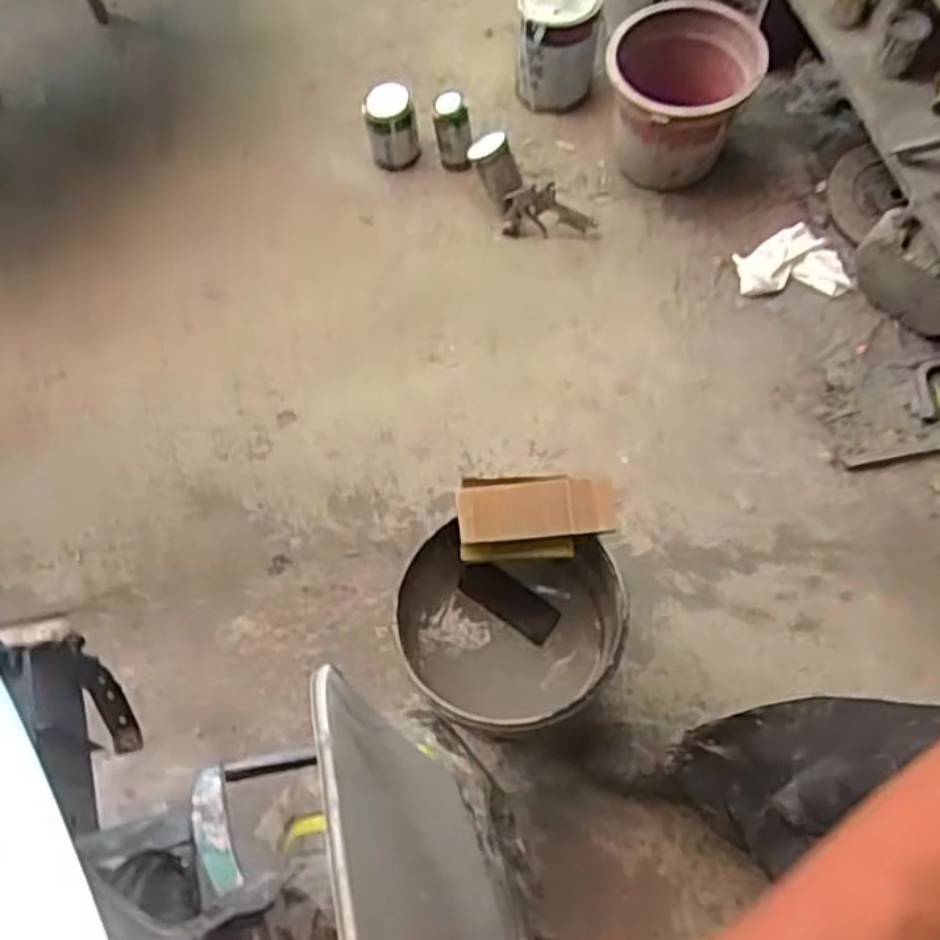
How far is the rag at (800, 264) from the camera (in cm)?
159.3
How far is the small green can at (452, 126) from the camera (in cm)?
175.4
